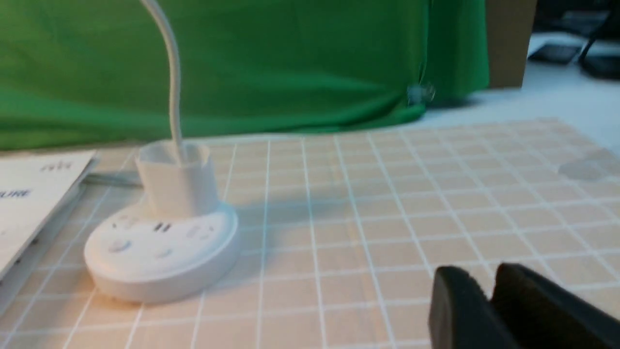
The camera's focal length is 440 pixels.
Query: Can you tell how far the point at (587,28) is from the camera (centimeters)? Round it. Say it as you would aloud.
Result: ninety-six centimetres
Query: How much distance separates the camera from the point at (542,216) (centimeters)? Round it. Say it as you would aloud.
Result: forty-four centimetres
Query: Does the point at (221,300) sit beyond the 90 centimetres mark from the camera? (yes/no)
Result: no
Query: How far does the point at (106,289) lie from the point of view of this shot (centimeters)? Round it. Say it as you would aloud.
Result: thirty-six centimetres
